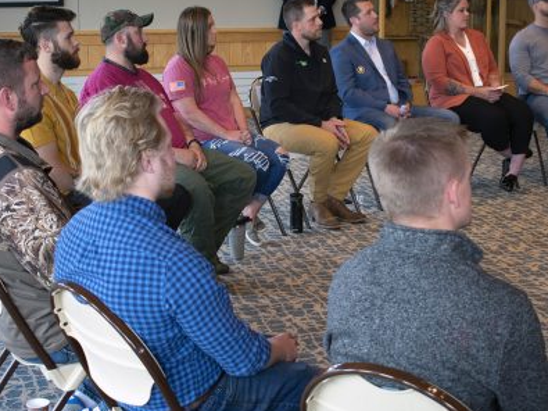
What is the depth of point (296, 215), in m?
5.70
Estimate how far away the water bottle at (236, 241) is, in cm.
509.8
